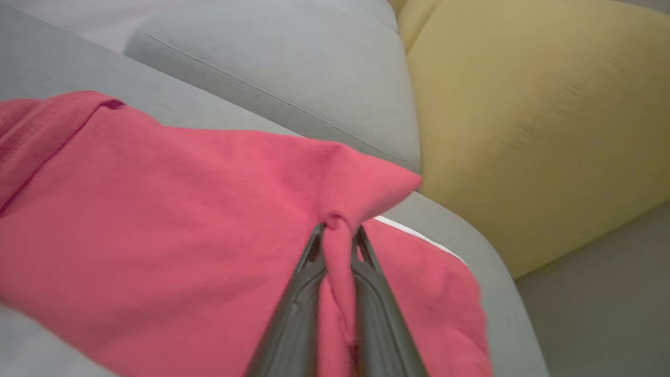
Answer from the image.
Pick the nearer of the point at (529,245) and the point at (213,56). point at (213,56)
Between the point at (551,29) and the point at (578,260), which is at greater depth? point at (578,260)
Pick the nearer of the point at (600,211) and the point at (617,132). point at (617,132)
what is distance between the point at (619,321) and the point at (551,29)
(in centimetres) 45.8
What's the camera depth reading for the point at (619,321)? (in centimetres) 37.6
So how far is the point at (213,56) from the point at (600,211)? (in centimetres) 66.4
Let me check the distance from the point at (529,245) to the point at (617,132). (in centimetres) 23.0
